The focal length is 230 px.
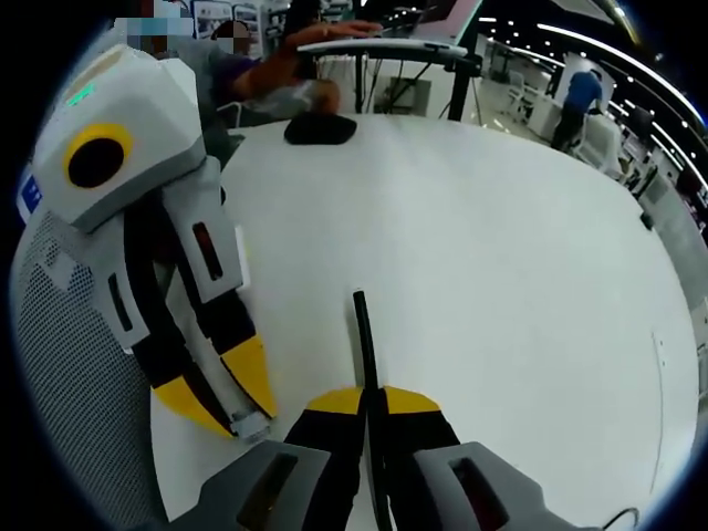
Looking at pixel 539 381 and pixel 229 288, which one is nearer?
pixel 229 288

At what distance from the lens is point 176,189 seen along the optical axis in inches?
2.92

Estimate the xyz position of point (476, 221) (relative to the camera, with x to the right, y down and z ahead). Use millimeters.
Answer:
(107, -50, 202)

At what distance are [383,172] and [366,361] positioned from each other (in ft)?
0.645

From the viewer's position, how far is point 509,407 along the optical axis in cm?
11.5

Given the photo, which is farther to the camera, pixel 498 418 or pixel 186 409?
pixel 498 418

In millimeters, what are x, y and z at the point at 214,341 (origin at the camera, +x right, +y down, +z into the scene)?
(-69, 31, 89)

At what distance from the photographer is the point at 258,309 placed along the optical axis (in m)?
0.150

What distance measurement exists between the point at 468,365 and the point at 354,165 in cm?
22.6

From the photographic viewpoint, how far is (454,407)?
0.119 m

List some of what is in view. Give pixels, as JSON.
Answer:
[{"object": "black cable", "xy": [362, 332]}]

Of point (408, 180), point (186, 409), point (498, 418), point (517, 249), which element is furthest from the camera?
point (408, 180)

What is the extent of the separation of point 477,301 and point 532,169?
301mm

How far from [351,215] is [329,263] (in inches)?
2.11

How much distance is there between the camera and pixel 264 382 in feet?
0.332

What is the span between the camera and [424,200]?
0.700 feet

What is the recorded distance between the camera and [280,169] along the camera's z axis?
239mm

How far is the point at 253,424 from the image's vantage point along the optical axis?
95 mm
